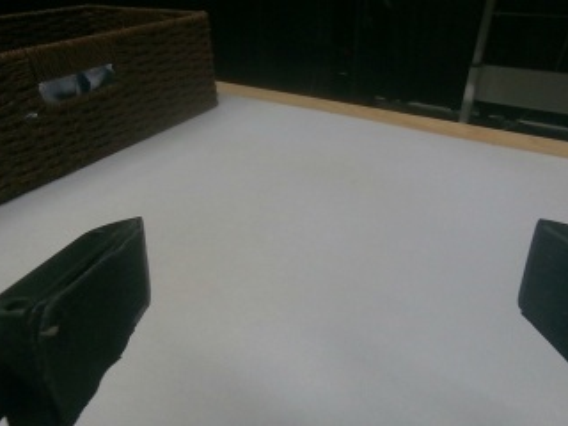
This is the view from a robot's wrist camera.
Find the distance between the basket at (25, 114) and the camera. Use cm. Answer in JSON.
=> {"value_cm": 35.0}
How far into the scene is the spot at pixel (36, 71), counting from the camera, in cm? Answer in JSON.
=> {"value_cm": 34.8}
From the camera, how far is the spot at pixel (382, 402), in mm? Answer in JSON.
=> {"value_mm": 189}
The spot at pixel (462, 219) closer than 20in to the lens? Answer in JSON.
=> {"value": true}
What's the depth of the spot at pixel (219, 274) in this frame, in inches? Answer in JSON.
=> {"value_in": 10.6}
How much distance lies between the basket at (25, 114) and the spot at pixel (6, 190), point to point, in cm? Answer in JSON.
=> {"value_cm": 7.2}
